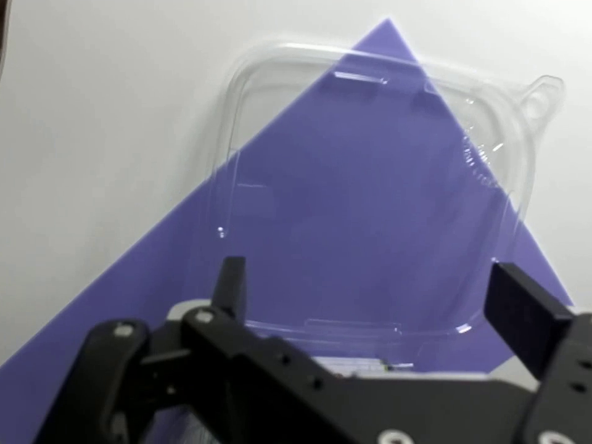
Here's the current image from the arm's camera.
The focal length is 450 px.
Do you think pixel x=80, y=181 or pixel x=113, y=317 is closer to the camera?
Pixel x=80, y=181
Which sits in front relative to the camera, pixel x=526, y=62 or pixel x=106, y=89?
Pixel x=106, y=89
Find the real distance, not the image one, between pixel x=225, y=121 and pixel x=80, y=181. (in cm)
About 7.5 centimeters
